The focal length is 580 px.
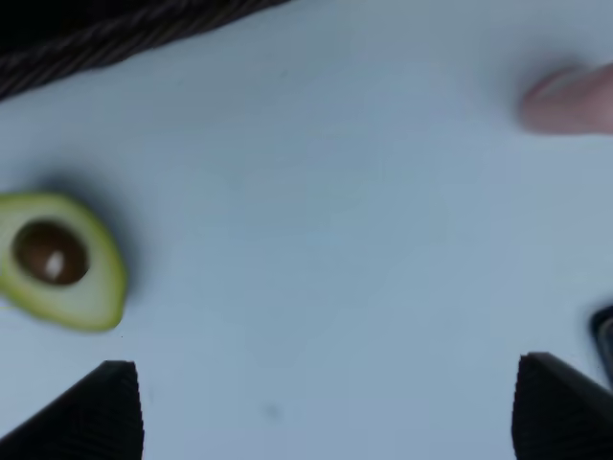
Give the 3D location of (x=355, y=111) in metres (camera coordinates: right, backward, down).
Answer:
(0.025, -0.329, -0.069)

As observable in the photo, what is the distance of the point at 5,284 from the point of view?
32.2cm

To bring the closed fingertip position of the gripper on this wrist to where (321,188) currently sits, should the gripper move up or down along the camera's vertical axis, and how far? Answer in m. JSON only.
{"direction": "up", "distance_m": 0.057}

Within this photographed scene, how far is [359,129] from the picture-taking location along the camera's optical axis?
13.02 inches

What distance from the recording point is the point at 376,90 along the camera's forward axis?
327mm

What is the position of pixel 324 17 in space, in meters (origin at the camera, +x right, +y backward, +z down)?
(0.007, -0.319, -0.118)

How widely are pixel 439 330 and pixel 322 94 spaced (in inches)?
6.17

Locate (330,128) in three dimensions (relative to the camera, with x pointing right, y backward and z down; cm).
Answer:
(1.1, -33.0, -6.0)

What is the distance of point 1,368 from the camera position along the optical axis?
0.351 meters

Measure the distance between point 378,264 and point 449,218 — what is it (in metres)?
0.049

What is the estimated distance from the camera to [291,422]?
0.363 m

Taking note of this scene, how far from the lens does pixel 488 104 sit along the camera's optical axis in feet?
1.087

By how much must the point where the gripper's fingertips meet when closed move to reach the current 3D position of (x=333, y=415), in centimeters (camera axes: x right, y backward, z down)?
(1.0, -23.9, 8.3)

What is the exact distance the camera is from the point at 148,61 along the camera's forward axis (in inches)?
12.62

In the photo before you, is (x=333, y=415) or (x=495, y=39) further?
(x=333, y=415)

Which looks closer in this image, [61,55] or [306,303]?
[61,55]

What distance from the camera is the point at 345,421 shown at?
1.193 feet

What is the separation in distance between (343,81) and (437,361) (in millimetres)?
177

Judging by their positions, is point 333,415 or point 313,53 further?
point 333,415

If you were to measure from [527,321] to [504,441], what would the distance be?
0.261 ft

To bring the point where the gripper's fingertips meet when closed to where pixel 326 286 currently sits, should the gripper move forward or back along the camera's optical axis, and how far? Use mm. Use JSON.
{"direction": "forward", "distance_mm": 223}

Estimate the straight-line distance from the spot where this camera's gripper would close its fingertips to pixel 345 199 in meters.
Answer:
0.220

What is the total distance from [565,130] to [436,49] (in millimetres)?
82

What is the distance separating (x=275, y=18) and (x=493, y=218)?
0.169 m

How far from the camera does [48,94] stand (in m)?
0.322
